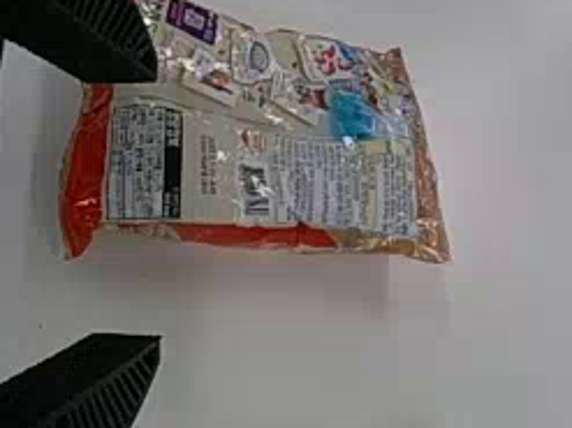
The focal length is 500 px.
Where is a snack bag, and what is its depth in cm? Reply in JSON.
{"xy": [260, 153], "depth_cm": 27.3}
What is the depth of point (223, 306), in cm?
26.9
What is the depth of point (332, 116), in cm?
30.3
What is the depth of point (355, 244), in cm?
28.6
